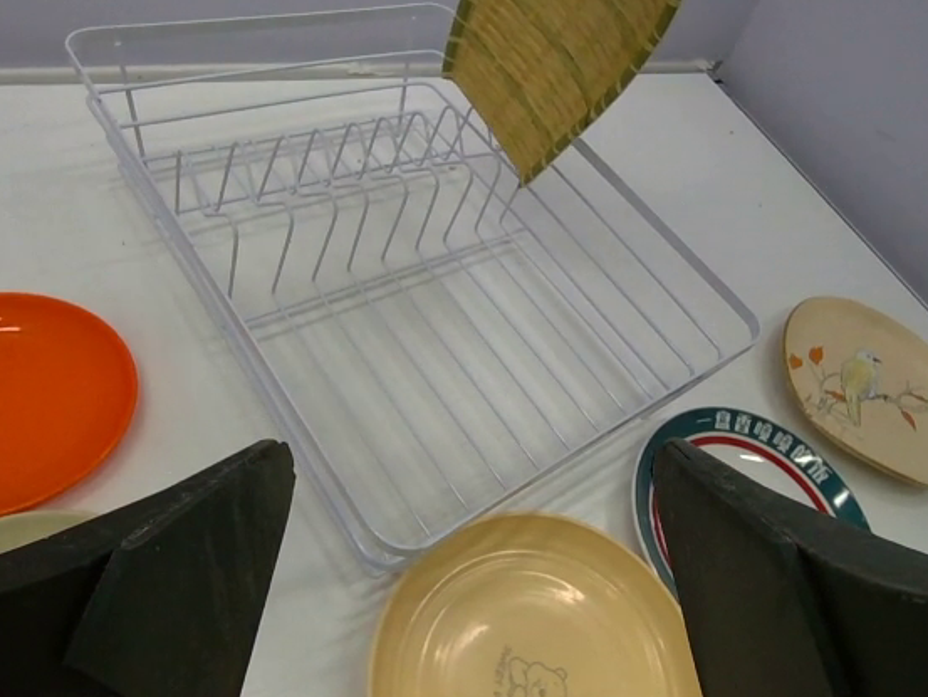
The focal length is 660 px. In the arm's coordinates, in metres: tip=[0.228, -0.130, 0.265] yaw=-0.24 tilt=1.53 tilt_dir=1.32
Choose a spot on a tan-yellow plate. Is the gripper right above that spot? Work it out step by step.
Tan-yellow plate: pixel (532, 642)
Spot straight below the gripper: (355, 685)
Gap right in the image ≈ 0.101 m
Gap up in the image ≈ 0.029 m
Image right, in the arm's axes = (cos(yaw), sin(yaw)) = (cos(-0.24), sin(-0.24)) = (0.971, -0.238)
Image up, in the arm's axes = (-sin(yaw), cos(yaw)) = (0.238, 0.971)
Move = gap right × image right + gap up × image up = 0.101 × (0.971, -0.238) + 0.029 × (0.238, 0.971) = (0.105, 0.004) m
Goal = tip + move = (0.228, -0.130) + (0.105, 0.004) = (0.333, -0.126) m
Length of the move = √(0.105² + 0.004²) = 0.105 m
Lined up (within 0.02 m)? 0.105 ≥ 0.02, so no
